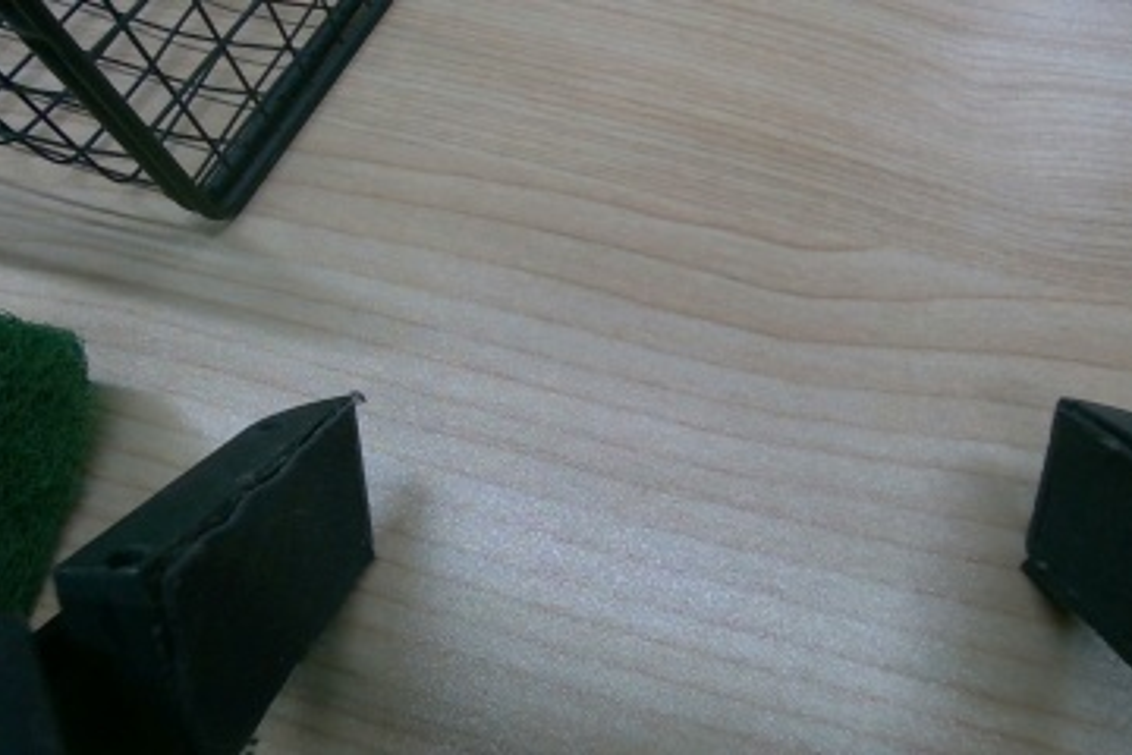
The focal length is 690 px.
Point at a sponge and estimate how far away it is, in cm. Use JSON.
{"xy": [29, 363], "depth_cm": 8.9}
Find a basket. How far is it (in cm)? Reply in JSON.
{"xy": [99, 80], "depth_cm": 9.3}
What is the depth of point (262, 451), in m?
0.07
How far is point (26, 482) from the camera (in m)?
0.09
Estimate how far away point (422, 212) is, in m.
0.12
